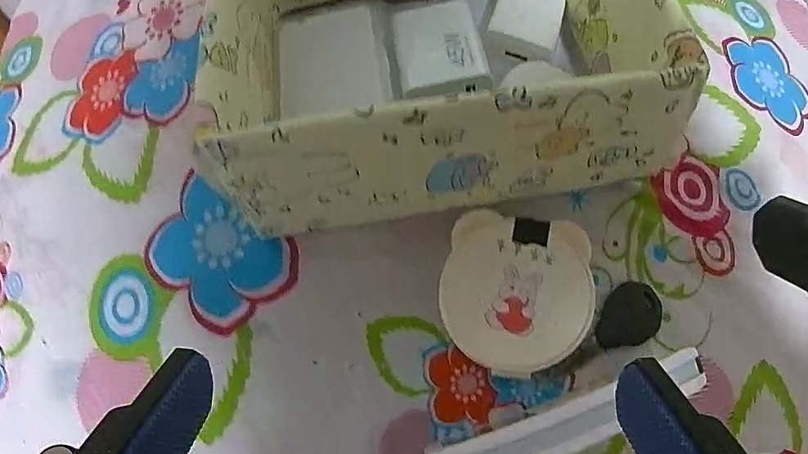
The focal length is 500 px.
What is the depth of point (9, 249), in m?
0.245
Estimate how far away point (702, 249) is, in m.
0.238
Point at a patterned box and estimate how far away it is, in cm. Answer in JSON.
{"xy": [447, 149], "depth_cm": 18.0}
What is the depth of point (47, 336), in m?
0.226
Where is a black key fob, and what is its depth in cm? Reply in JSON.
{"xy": [631, 314], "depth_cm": 22.4}
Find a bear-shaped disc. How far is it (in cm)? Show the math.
Pixel: (517, 296)
Endpoints: (438, 284), (597, 307)
Apparent span = √((597 - 438)² + (307 - 284)²) = 161 px
Real span ≈ 7.6 cm
Depth = focal length · real span / apparent span = 500 · 7.6 / 161 = 23.6 cm
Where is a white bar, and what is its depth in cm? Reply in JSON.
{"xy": [562, 431], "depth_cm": 17.2}
